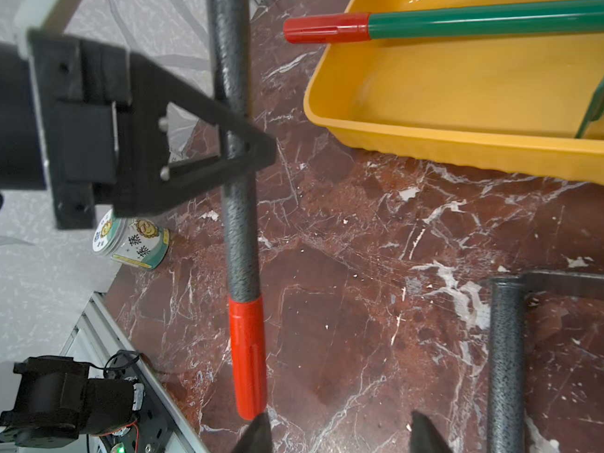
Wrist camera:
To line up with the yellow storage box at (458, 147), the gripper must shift right.
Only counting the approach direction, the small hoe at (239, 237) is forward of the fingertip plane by 12.2 centimetres.
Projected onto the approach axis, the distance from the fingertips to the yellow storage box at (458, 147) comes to 20.7 centimetres.
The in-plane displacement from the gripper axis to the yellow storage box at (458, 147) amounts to 9.8 centimetres right and 4.0 centimetres up.
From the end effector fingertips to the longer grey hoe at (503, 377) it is 16.8 centimetres.
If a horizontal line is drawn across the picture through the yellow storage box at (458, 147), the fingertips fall below it.
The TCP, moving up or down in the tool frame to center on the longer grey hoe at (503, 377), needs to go 8.3 centimetres down.
